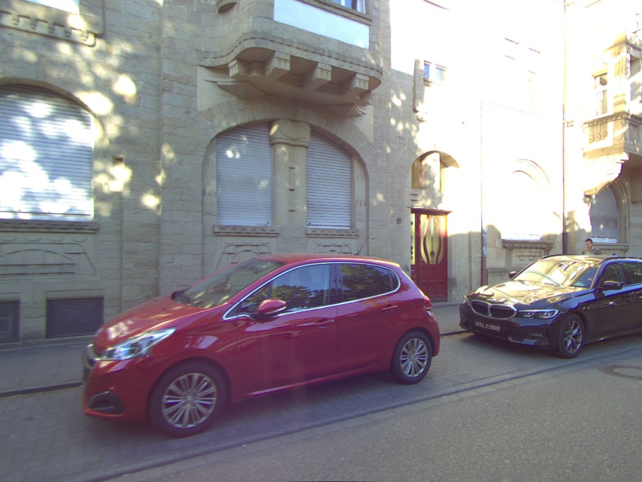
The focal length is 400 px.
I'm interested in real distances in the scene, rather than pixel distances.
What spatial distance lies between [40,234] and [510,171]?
11395 mm

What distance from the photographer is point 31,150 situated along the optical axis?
6137mm

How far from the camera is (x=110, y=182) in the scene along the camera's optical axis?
257 inches

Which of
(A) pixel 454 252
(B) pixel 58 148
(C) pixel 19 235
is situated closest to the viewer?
(C) pixel 19 235

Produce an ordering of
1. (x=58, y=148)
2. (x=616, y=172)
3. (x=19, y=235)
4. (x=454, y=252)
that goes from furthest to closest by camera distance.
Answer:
(x=616, y=172)
(x=454, y=252)
(x=58, y=148)
(x=19, y=235)

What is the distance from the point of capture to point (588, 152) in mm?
12059

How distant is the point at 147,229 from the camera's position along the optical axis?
6626 millimetres

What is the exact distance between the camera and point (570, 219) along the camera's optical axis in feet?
39.4

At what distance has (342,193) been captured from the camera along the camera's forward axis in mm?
8424

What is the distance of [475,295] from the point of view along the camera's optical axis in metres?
6.40

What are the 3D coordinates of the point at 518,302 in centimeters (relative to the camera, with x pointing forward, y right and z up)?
(598, 305, -91)

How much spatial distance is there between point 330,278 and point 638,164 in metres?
14.5

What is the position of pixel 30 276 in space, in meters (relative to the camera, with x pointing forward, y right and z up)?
(5.96, -4.25, -0.50)

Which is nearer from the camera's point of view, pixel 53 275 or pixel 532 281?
pixel 53 275

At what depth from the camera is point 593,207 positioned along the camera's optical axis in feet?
43.2

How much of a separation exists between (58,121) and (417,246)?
777cm

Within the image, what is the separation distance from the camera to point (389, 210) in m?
9.00

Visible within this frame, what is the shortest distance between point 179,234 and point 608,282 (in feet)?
22.9

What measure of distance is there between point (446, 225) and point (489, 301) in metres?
4.37

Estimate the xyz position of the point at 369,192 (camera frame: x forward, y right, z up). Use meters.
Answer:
(8.37, 1.04, 0.98)

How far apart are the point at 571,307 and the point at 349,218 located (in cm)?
434

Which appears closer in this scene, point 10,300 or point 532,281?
point 10,300

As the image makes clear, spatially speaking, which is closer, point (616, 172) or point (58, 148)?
point (58, 148)
